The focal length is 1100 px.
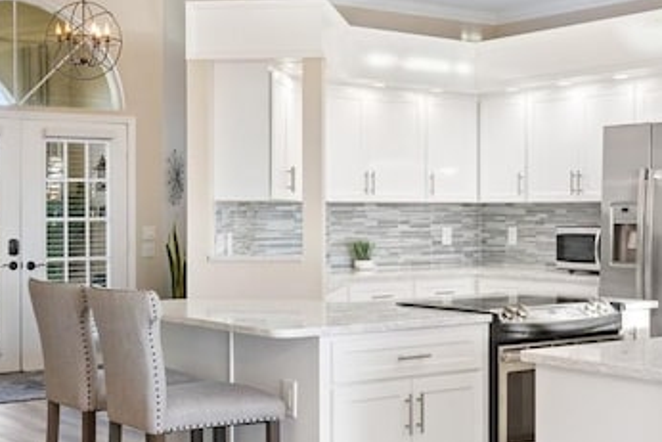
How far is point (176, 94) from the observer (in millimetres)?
8636

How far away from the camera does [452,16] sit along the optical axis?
10433 mm

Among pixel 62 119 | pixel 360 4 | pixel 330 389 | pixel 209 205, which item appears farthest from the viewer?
pixel 360 4

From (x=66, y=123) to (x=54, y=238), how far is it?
34.3 inches

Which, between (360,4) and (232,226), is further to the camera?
(360,4)

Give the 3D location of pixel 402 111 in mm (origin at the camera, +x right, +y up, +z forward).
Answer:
(516, 783, 7874)

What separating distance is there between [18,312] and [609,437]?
21.2 feet

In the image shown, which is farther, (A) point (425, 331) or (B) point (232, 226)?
(B) point (232, 226)

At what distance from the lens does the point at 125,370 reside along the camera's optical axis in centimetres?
373

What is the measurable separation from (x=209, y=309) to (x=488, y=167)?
423 centimetres

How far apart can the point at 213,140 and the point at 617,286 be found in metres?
2.79

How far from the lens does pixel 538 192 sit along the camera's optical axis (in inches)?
316

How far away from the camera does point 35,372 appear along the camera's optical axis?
27.8 ft

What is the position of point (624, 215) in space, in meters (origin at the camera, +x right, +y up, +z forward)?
(1.92, 0.04, 7.07)

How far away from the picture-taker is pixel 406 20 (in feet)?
33.5

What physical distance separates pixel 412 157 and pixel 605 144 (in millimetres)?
1441

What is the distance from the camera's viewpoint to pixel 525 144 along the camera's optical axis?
318 inches

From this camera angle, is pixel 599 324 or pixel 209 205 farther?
pixel 209 205

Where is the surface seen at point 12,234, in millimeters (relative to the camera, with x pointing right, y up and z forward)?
(-2365, -100, 8340)

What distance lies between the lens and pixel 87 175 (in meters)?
8.50

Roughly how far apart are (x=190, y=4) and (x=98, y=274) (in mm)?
2919

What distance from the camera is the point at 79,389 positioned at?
4.07 metres

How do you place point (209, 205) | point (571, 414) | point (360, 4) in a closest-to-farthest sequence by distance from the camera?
point (571, 414), point (209, 205), point (360, 4)
